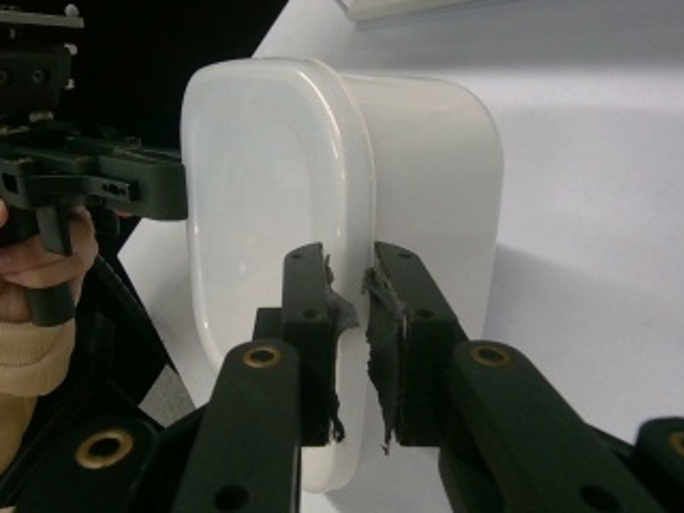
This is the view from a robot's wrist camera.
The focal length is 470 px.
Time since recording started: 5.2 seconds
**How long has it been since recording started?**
5.2 seconds

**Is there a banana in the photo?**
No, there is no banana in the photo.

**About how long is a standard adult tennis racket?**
A standard adult tennis racket is about 69 centimetres (27 inches) long.

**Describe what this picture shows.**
Black gripper fingers with torn grey padding are in front of a whitish plastic container with a lid, while a hand holds another black device at the left.

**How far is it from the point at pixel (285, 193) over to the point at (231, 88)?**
Approx. 1.8 inches.

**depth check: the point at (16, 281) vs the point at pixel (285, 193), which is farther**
The point at (16, 281).

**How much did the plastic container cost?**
I can't tell from the photo.

